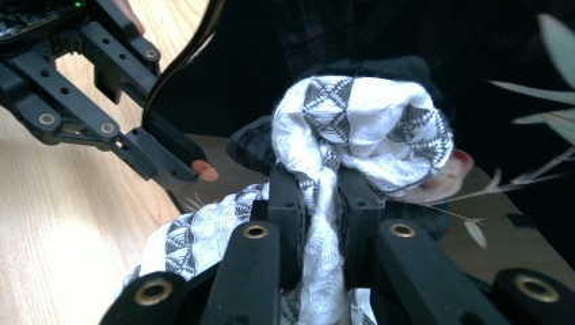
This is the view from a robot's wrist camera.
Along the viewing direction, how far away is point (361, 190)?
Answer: 8.1 cm
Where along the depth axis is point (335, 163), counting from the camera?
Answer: 9.2 cm
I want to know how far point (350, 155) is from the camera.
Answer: 9.1 cm
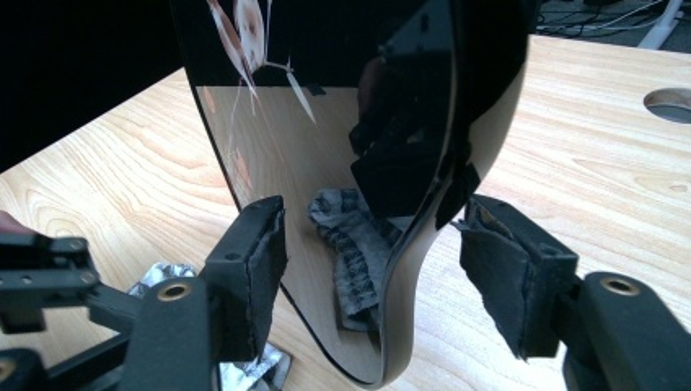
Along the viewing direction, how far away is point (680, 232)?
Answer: 21.4 cm
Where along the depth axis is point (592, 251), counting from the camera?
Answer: 21.5 cm
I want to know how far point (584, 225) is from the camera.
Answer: 22.8 cm
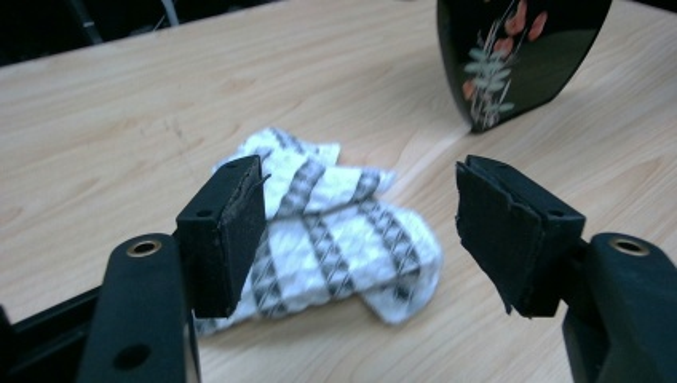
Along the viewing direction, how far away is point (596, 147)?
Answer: 28.5 cm
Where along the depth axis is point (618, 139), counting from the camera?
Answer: 29.3 cm
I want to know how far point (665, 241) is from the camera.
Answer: 22.3 cm
